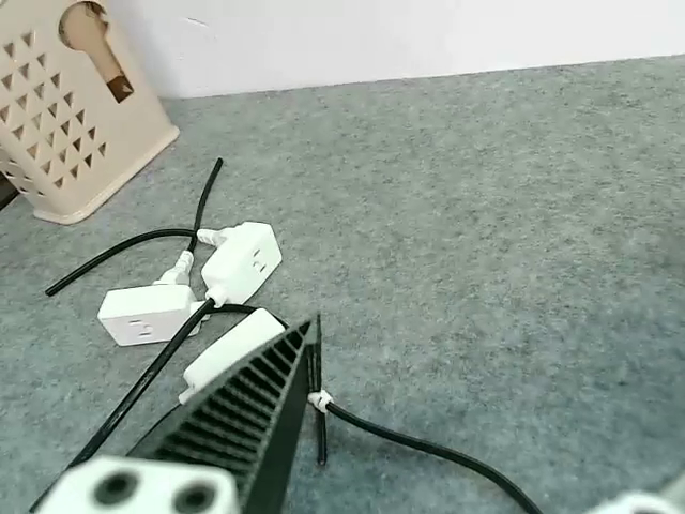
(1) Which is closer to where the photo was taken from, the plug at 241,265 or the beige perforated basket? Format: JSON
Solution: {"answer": "plug"}
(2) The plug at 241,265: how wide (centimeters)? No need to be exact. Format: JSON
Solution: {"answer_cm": 3}
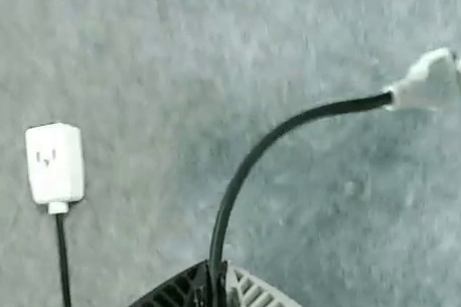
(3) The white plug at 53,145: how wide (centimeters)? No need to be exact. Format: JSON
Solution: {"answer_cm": 3}
